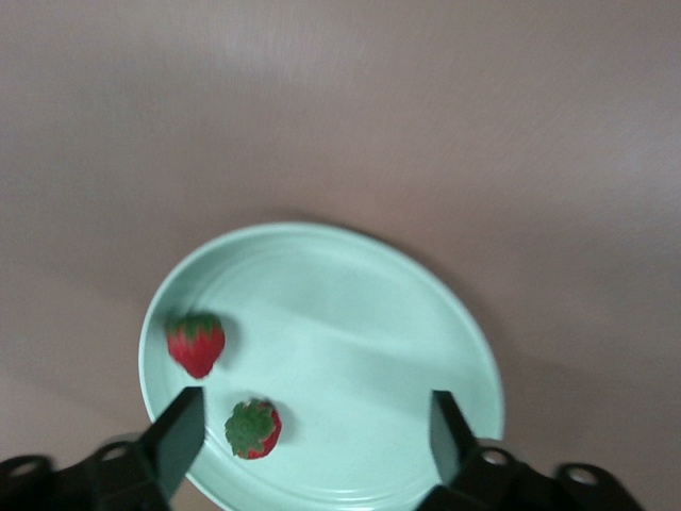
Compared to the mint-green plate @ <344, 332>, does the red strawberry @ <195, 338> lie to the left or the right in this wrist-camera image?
left
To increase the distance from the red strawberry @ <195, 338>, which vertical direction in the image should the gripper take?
down
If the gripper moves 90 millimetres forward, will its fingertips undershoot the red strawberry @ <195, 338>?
no
